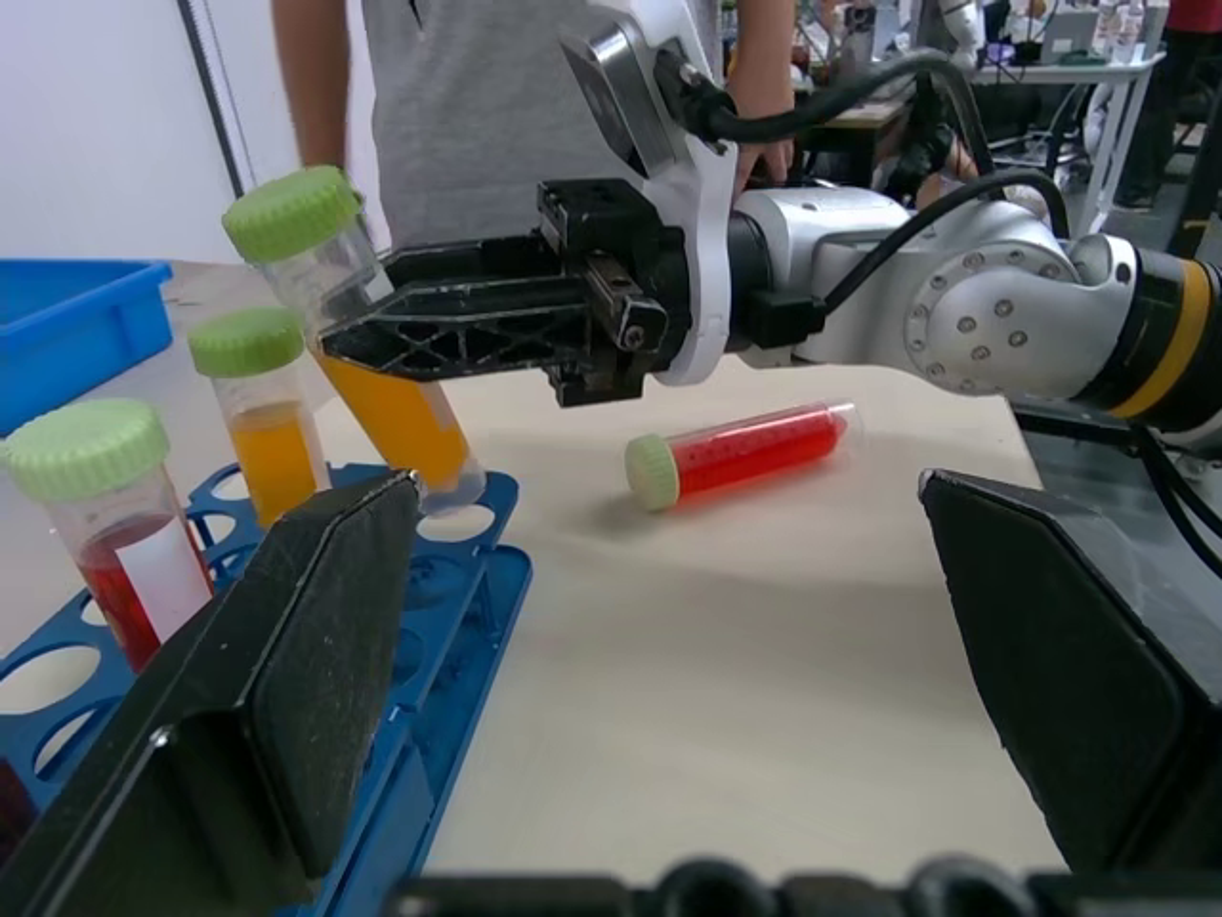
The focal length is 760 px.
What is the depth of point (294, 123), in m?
0.815
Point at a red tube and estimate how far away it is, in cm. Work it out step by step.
Location: (736, 449)
Opposite edges: (736, 422), (748, 482)
Size in pixels = sqrt((748 - 736)^2 + (482 - 422)^2) = 61 px
Physical size: about 2.9 cm
Distance from the camera = focal length * physical size / size in pixels = 760 * 2.9 / 61 = 36.1 cm
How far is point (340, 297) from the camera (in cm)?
21.7
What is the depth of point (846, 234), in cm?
25.1
